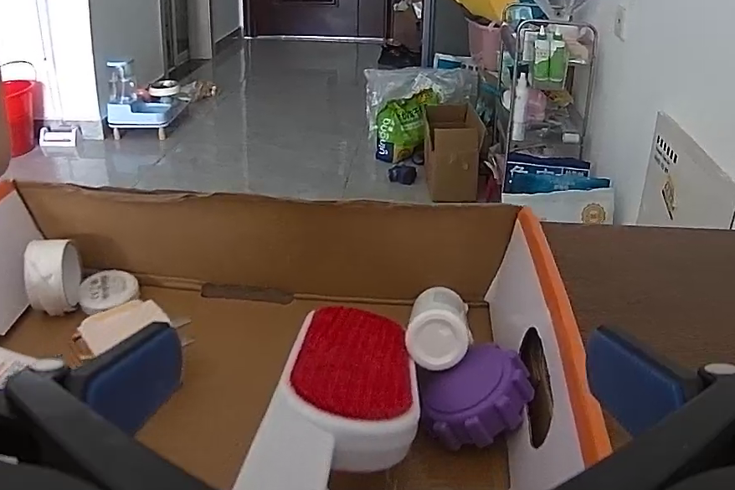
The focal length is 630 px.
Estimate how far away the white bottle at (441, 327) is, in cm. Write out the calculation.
Physical span ≈ 2.8 cm
Endpoints: (406, 333), (467, 324)
Span in the image = √((467 - 406)² + (333 - 324)²) = 62 px
Depth = focal length × physical span / span in the image = 630 × 2.8 / 62 = 28.5 cm
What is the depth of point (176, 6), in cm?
353.5
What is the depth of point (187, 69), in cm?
376.6
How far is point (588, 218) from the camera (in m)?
1.56
